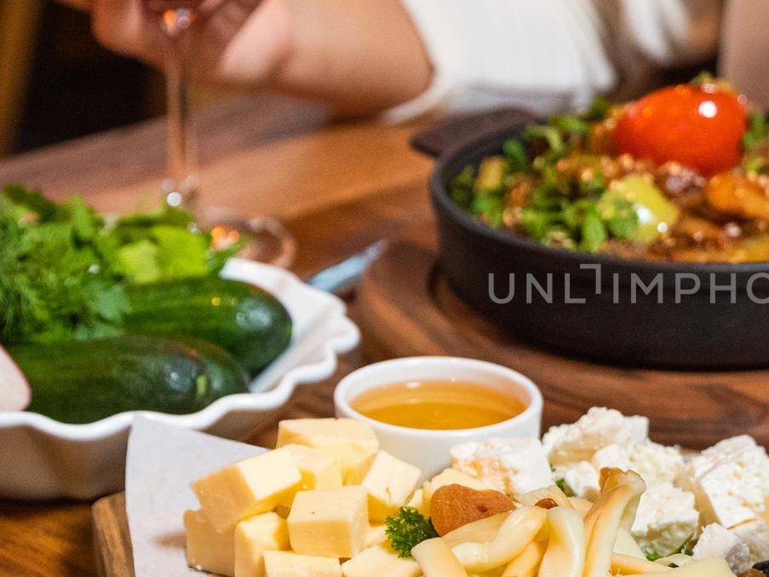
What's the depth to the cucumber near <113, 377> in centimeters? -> 80.7
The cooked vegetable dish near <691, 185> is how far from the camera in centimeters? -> 94.9
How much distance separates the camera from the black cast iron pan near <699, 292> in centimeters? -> 85.8
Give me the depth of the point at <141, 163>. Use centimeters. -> 113.5
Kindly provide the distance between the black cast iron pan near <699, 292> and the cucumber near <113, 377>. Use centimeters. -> 20.0
